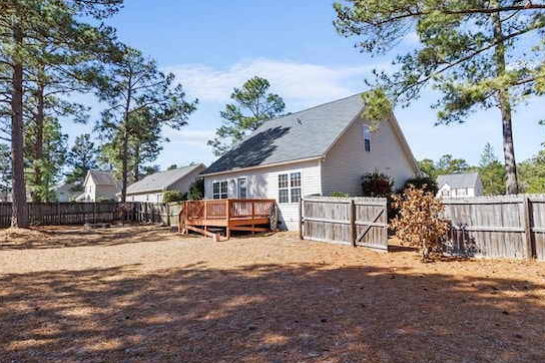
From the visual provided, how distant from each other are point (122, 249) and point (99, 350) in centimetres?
809

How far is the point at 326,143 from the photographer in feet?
46.8

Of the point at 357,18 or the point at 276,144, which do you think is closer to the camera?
the point at 357,18

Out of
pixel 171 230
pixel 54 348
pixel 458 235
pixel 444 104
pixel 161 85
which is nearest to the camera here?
pixel 54 348

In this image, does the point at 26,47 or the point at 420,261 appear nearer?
the point at 420,261

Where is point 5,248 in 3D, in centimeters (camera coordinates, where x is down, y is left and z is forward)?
(224, 899, 1143)

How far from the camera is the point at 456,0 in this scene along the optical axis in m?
8.20

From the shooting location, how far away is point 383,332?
12.7ft

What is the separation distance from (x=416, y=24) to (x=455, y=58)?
6.01ft

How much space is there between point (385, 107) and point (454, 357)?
9.35 metres

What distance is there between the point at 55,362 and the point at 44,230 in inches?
605

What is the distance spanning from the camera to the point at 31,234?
14651mm

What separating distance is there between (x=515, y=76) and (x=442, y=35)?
2.40 m

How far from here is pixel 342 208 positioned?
10496mm

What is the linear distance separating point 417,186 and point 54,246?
16.4m

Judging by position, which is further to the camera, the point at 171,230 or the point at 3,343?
the point at 171,230

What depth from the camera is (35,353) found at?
367 cm

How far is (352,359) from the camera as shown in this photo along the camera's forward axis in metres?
3.24

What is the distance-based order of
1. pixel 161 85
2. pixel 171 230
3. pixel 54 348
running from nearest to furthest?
pixel 54 348, pixel 171 230, pixel 161 85

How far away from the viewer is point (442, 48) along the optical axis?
9.81 meters

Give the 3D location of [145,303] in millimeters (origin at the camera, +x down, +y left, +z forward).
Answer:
(1940, 2015, 5324)

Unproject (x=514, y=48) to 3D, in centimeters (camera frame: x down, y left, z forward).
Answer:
(-400, -730, 962)

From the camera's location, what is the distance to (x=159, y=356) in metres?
3.47
